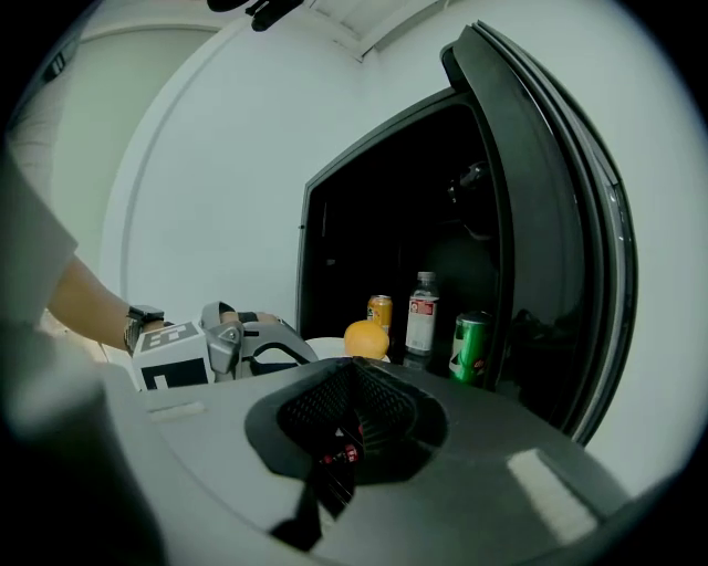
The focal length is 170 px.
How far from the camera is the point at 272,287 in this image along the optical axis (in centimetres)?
55.3

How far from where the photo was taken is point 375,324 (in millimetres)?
266

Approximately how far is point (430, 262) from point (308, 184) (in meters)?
0.372

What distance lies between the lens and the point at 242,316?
0.165 meters

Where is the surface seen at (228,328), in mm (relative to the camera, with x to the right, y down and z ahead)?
(-120, 46, 132)

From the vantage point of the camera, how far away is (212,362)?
10.6cm

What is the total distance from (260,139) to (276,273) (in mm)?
526

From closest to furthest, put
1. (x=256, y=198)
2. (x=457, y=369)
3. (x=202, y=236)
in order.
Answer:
(x=457, y=369)
(x=202, y=236)
(x=256, y=198)

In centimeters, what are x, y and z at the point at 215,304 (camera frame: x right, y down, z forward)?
(-16.4, 2.9, 16.1)

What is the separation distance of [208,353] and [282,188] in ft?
2.036

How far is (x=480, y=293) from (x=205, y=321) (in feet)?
1.603

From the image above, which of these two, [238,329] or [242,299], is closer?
[238,329]

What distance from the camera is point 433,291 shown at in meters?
0.336

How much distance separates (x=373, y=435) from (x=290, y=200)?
681mm

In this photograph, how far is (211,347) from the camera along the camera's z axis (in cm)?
10.8

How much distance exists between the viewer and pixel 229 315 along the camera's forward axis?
6.28 inches

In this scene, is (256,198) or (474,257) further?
(256,198)

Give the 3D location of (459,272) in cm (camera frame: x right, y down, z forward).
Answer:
(25.7, -1.8, 37.3)

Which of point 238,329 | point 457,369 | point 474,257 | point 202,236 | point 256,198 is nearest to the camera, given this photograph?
point 238,329

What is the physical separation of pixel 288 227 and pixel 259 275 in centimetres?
20.4

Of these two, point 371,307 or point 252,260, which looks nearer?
point 371,307

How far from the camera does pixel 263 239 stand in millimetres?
528

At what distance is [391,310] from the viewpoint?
0.403 meters
